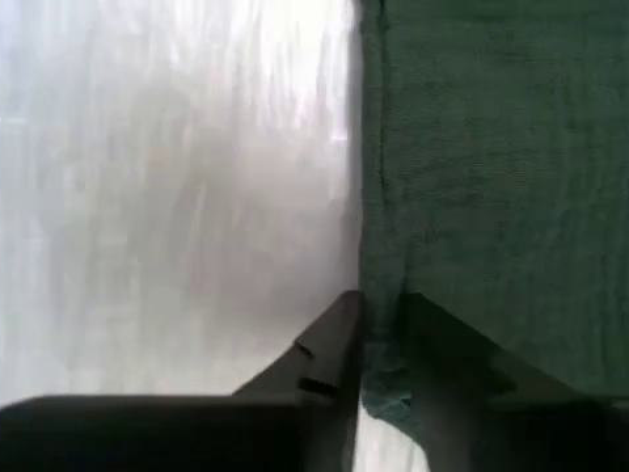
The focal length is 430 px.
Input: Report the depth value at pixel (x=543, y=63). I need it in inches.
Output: The camera is 4.2 in from pixel (x=543, y=63).
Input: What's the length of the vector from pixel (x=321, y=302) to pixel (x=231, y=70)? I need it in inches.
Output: They're about 2.3 in apart.
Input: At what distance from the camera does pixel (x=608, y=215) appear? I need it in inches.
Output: It's 4.4 in away.
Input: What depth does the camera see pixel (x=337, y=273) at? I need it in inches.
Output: Pixel (x=337, y=273) sits about 4.1 in away.
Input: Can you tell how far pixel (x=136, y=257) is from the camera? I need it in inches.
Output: Roughly 3.9 in.
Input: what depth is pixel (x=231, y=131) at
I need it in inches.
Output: 3.8 in or so.
